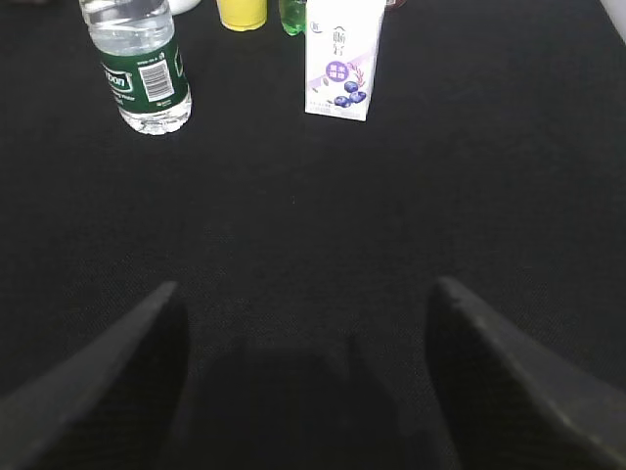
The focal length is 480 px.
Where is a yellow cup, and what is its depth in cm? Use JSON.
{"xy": [242, 15], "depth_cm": 45.8}
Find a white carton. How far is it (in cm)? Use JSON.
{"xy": [344, 26], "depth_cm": 33.5}
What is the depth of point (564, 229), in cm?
32.2
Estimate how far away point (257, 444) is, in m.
0.244
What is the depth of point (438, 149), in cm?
36.7
